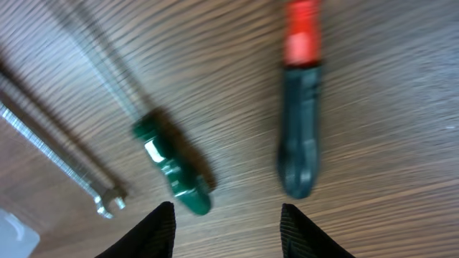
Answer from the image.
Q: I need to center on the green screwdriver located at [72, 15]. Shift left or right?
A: Left.
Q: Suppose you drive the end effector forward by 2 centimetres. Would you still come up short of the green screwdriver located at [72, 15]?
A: Yes.
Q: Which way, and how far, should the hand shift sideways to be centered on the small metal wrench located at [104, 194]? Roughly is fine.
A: Left by 9 centimetres.
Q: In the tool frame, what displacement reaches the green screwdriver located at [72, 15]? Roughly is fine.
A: Left by 7 centimetres, up by 7 centimetres, forward by 5 centimetres.
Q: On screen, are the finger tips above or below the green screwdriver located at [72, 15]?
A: Below.
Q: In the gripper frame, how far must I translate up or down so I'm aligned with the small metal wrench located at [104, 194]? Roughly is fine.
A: Down by 4 centimetres.
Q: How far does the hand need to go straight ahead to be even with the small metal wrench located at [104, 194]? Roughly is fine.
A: 5 centimetres.
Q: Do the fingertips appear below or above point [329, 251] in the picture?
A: Above.
